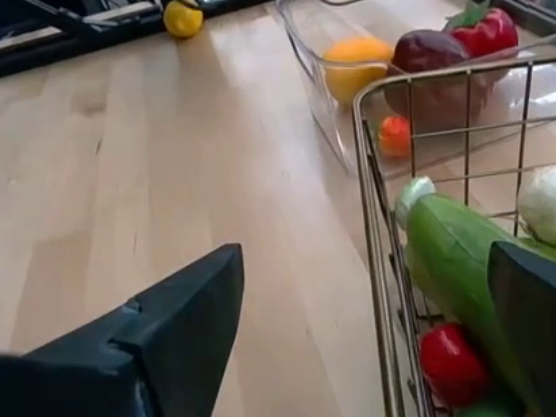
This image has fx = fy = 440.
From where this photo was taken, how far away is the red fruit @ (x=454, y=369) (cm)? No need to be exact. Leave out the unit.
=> 18
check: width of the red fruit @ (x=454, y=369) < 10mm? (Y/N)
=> N
